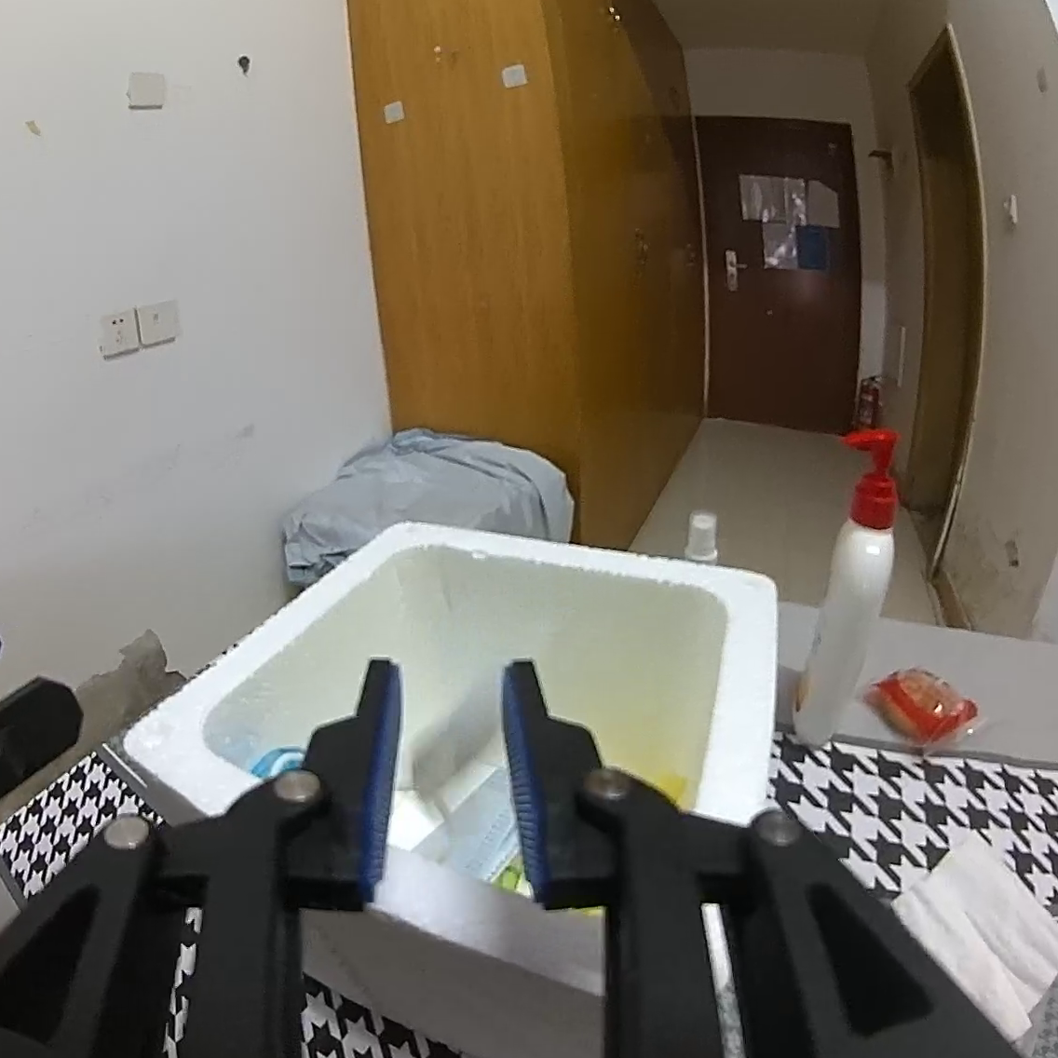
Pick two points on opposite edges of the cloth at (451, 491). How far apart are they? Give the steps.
Real size ≈ 68.7 cm
Opposite edges: (286, 518), (562, 473)
Apparent size = √((562 − 286)² + (518 − 473)²) = 280 px
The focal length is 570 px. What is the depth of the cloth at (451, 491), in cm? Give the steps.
Depth = focal length × real size ÷ apparent size = 570 × 68.7 ÷ 280 = 139.9 cm
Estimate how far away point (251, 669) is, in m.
0.184
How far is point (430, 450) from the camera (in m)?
1.569
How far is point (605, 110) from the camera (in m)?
1.311
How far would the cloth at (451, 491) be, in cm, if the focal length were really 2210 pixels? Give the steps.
Depth = focal length × real size ÷ apparent size = 2210 × 68.7 ÷ 280 = 542.2 cm
